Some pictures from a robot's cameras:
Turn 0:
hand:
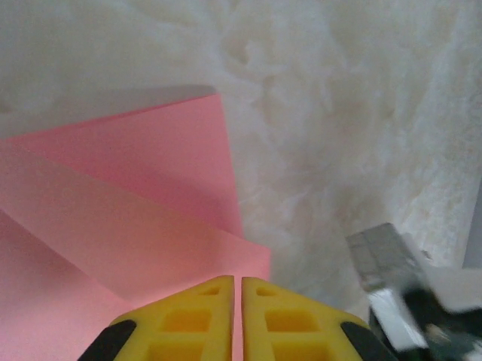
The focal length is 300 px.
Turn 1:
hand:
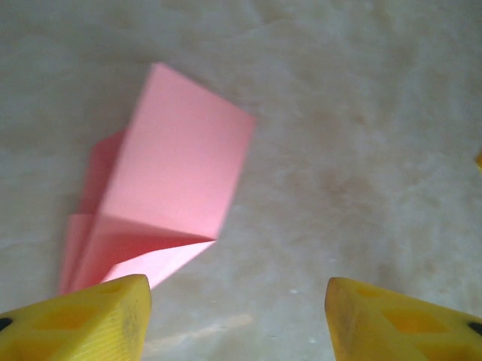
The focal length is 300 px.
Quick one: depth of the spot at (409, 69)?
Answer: 36.3 cm
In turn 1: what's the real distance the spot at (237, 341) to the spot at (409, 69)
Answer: 36.6 cm
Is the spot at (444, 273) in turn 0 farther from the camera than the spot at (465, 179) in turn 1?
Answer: no
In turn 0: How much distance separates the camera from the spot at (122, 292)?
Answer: 10.7 cm
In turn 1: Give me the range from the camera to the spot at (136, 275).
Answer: 8.9 cm
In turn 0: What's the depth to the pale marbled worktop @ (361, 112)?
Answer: 19.6 cm
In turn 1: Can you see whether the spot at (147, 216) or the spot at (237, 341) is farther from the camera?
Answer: the spot at (237, 341)
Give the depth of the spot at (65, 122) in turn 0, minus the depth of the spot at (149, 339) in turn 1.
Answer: -12.2 cm
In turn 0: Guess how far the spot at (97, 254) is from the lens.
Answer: 9.8 cm
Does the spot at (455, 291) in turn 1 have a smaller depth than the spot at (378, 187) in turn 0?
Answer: no
